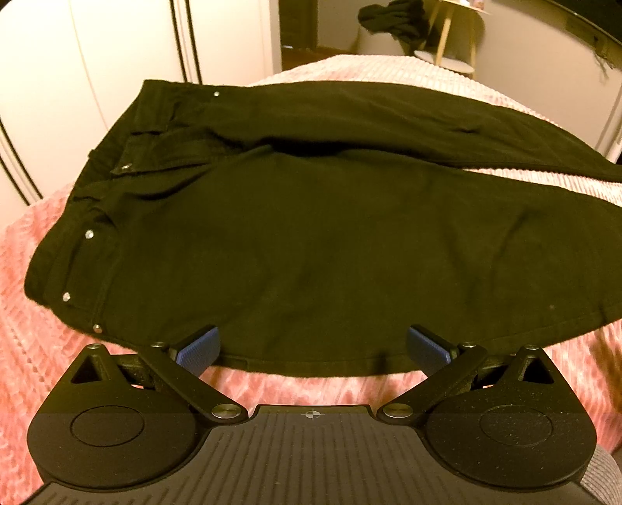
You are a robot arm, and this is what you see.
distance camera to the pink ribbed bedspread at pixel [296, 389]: 17 cm
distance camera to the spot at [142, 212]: 24 cm
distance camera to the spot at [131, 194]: 24 cm
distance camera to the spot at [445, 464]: 4 cm
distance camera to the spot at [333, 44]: 205 cm
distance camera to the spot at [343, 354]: 18 cm
